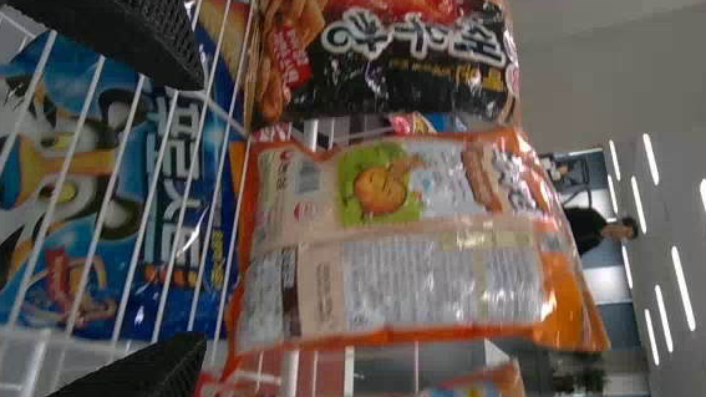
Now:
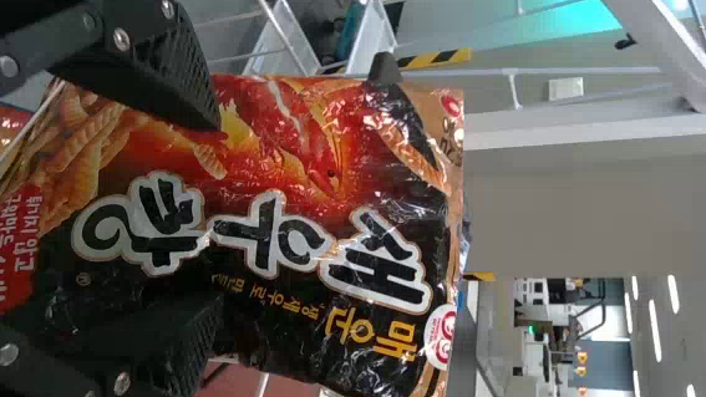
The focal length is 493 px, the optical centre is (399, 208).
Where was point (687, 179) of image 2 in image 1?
[653, 39]
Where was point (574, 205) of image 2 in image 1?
[554, 81]
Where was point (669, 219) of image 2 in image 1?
[640, 80]
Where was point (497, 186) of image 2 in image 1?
hidden
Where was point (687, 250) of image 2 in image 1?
[659, 108]
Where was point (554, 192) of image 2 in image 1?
[535, 71]
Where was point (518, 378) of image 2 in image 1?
hidden
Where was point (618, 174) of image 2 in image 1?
[590, 44]
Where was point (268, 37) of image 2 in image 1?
out of view
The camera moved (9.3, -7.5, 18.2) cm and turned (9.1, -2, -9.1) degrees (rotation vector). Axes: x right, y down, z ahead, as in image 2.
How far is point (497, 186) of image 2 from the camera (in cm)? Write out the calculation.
Match in image 1: hidden, so can't triangulate
Depth ≈ 173.6 cm
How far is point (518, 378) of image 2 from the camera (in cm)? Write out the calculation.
Match in image 1: hidden, so can't triangulate
Depth ≈ 708.2 cm
